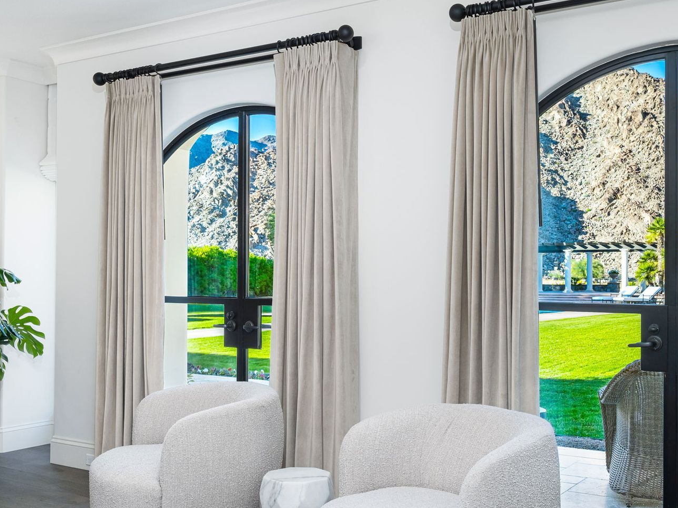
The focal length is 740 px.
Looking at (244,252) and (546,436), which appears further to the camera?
(244,252)

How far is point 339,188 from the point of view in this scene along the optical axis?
378 centimetres

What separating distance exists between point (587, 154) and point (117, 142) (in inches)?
114

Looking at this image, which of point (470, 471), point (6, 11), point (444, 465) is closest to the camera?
point (470, 471)

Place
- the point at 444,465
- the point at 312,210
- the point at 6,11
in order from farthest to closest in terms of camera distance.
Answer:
the point at 6,11, the point at 312,210, the point at 444,465

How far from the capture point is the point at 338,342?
3707 millimetres

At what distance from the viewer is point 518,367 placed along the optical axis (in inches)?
126

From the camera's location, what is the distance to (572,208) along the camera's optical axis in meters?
3.40

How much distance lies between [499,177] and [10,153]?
12.9 ft

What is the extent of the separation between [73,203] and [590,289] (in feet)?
11.6

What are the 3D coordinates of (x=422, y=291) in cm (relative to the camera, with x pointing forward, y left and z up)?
(365, -42, -19)

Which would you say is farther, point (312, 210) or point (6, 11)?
point (6, 11)

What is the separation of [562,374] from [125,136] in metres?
3.01

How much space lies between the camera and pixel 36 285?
18.9 feet

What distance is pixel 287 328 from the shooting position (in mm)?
3902

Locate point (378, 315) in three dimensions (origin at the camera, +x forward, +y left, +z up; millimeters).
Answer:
(3787, -203, -318)

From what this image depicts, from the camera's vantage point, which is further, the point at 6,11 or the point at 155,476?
the point at 6,11

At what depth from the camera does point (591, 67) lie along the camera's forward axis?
10.9ft

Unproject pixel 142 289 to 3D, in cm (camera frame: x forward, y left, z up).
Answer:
(456, 119, -22)

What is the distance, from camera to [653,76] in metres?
3.20

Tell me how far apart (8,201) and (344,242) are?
307cm

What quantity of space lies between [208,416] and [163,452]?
0.23 meters

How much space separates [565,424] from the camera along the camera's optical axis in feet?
11.1
